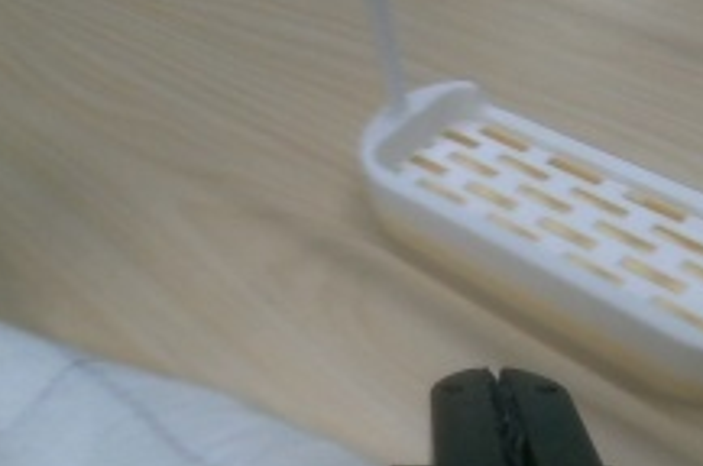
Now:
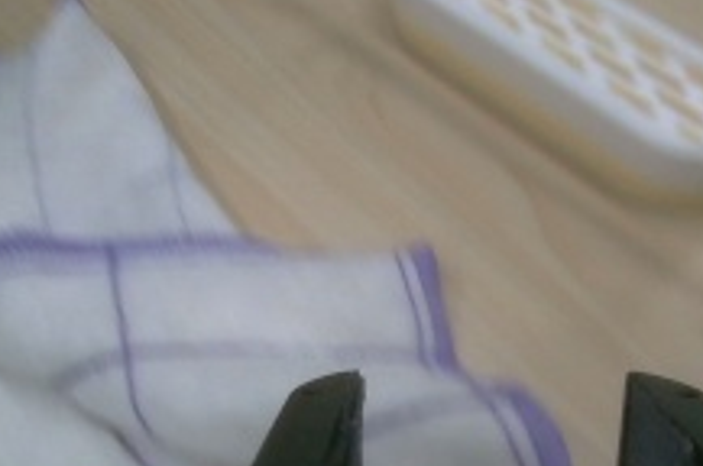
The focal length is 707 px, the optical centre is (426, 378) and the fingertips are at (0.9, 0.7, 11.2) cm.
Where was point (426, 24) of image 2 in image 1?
[415, 226]
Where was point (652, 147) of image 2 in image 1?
[688, 344]
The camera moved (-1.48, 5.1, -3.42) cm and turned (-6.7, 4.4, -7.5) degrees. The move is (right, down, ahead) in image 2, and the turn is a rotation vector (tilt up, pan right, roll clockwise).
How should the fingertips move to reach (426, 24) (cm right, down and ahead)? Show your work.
In image 1: (415, 226)
Lens distortion: small
With the camera's turn undone = (415, 226) rotated by (6.7, -4.4, 7.5) degrees = (386, 133)
Parallax in y = 133 - 24 = 109 px
Pixels from centre = 133 - 378 = -245 px
Depth = (focal length · move down - pixels from centre · move ahead) / parallax = (707 · 5.1 - (-245) · (-3.42)) / 109 = (3605.7 - 837.9) / 109 = 2767.8 / 109 = 25.4 cm
Right of the camera = (x - centre x) · depth / focal length = (426 - 426) · 25.4 / 707 = 0.0 cm
Down from the camera = (y - centre y) · depth / focal length = (24 - 378) · 25.4 / 707 = -12.7 cm
Offset = (right, down, depth) - fingertips = (0.0, -12.7, 25.4) - (0.9, 0.7, 11.2) = (-0.9, -13.4, 14.2) cm
Would the fingertips close on that exact spot? no
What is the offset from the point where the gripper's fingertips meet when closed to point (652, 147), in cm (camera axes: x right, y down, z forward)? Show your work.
In image 1: (688, 344)
Lens distortion: small
With the camera's turn undone = (688, 344) rotated by (6.7, -4.4, 7.5) degrees = (638, 293)
Parallax in y = 293 - 147 = 146 px
Pixels from centre = 293 - 378 = -85 px
Depth = (focal length · move down - pixels from centre · move ahead) / parallax = (707 · 5.1 - (-85) · (-3.42)) / 146 = (3605.7 - 290.7) / 146 = 3315 / 146 = 22.7 cm
Right of the camera = (x - centre x) · depth / focal length = (652 - 426) · 22.7 / 707 = 7.3 cm
Down from the camera = (y - centre y) · depth / focal length = (147 - 378) · 22.7 / 707 = -7.4 cm
Offset = (right, down, depth) - fingertips = (7.3, -7.4, 22.7) - (0.9, 0.7, 11.2) = (6.4, -8.1, 11.5) cm
Would the fingertips close on that exact spot? no
